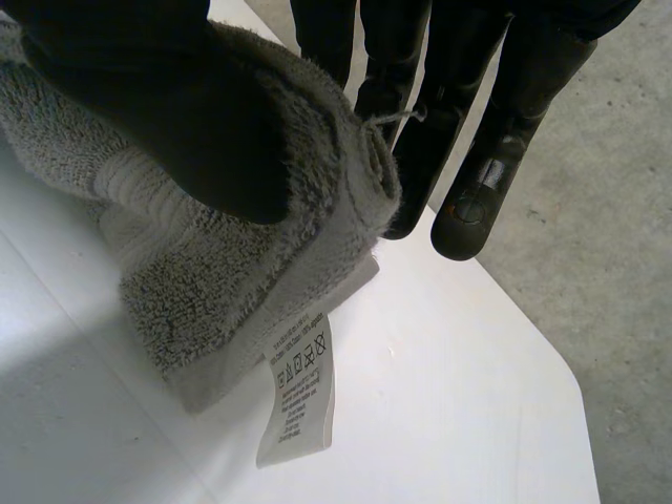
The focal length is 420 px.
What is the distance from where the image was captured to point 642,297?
0.563 metres

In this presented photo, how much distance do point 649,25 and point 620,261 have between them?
0.292m

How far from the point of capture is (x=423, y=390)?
331mm

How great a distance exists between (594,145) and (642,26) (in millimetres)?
139

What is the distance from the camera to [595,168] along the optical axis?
0.543 m

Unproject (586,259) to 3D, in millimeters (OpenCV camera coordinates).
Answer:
(358, 16, 579)

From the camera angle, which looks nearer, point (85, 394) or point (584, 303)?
point (85, 394)

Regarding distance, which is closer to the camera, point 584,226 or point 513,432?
point 513,432

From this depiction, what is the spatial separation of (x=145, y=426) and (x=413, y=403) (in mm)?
199

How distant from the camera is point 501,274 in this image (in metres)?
0.634

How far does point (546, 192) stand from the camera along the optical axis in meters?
0.576

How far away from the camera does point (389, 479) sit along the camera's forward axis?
0.823 feet

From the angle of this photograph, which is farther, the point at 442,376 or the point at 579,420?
the point at 579,420

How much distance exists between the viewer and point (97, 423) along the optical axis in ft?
0.546

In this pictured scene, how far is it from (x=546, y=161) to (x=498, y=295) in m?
0.200

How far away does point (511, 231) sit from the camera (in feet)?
2.001

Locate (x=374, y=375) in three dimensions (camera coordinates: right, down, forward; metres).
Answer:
(0.031, 0.093, 0.303)
